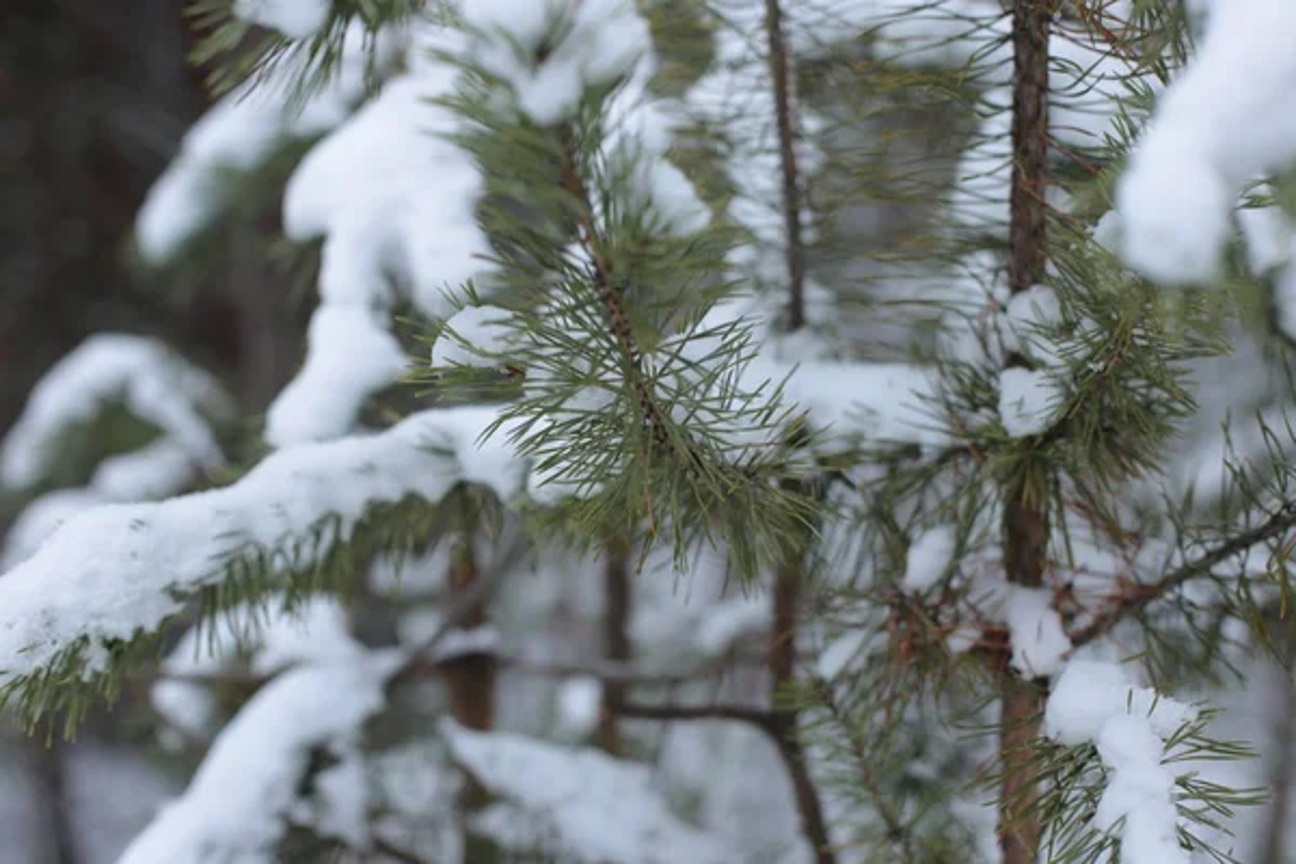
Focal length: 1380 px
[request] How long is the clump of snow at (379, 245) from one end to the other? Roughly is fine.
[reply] 33 centimetres
